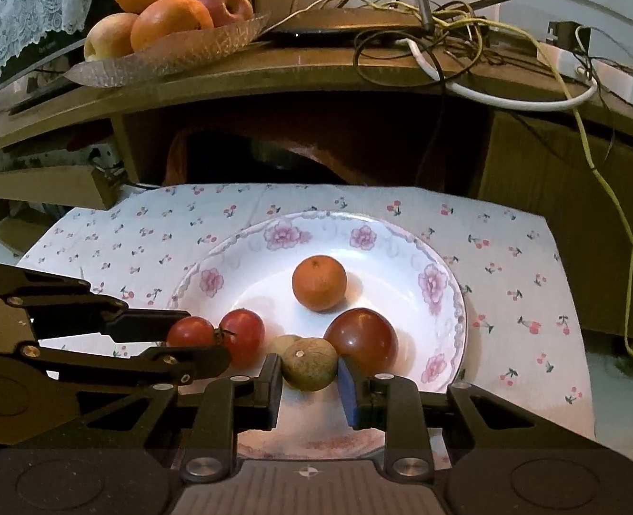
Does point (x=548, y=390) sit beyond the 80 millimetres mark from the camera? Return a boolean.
true
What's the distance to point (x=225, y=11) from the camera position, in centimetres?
30.0 centimetres
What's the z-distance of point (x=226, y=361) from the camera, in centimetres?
17.6 centimetres
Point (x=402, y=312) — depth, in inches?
8.5 inches
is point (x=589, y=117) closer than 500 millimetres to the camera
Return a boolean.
true
